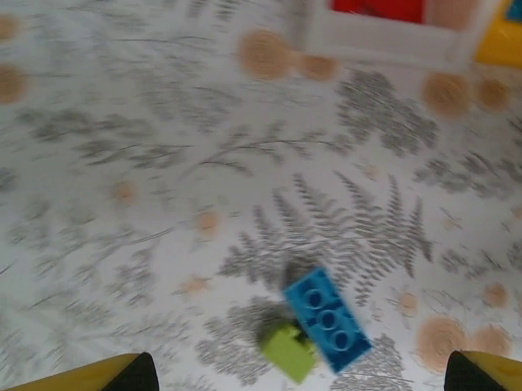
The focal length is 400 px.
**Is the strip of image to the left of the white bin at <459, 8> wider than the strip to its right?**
yes

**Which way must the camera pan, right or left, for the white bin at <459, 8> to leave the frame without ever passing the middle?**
left

